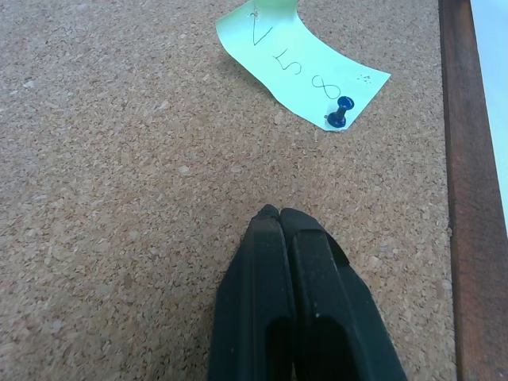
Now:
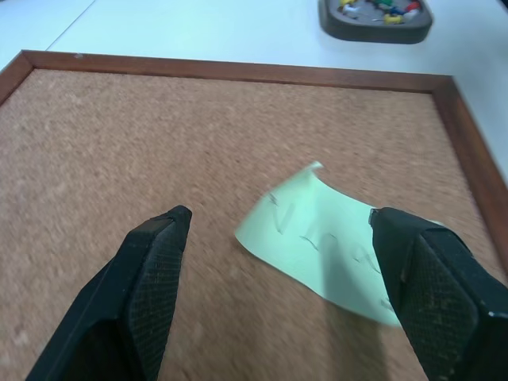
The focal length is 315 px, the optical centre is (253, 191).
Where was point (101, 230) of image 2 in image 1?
[107, 36]
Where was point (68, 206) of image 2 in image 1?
[85, 18]
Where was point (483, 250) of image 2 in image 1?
[434, 106]
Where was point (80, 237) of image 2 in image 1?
[89, 37]
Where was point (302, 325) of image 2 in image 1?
[250, 117]
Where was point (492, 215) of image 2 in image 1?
[454, 85]
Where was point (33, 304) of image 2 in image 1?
[42, 68]
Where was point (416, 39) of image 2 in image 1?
out of view
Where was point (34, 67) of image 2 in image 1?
out of view
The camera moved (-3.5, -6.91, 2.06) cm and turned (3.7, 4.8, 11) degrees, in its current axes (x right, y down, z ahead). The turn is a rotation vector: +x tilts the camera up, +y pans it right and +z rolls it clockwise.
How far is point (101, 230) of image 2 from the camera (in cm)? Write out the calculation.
Same point in image 1: (107, 36)
Lens distortion: small
With the camera's turn undone = (107, 36) rotated by (-3.7, -4.8, -11) degrees = (52, 87)
Shift in y = 87 - 230 = -143 px
Pixels from centre = 87 - 191 = -104 px
Depth = (focal length * move down - pixels from centre * move ahead) / shift = (315 * (-6.91) - (-104) * 2.06) / (-143) = (-2176.65 - (-214.24)) / (-143) = -1962.41 / (-143) = 13.7 cm
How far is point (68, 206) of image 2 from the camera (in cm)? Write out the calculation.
Same point in image 1: (85, 18)
Lens distortion: small
With the camera's turn undone = (85, 18) rotated by (-3.7, -4.8, -11) degrees = (26, 73)
Shift in y = 73 - 206 = -133 px
Pixels from centre = 73 - 191 = -118 px
Depth = (focal length * move down - pixels from centre * move ahead) / shift = (315 * (-6.91) - (-118) * 2.06) / (-133) = (-2176.65 - (-243.08)) / (-133) = -1933.57 / (-133) = 14.5 cm
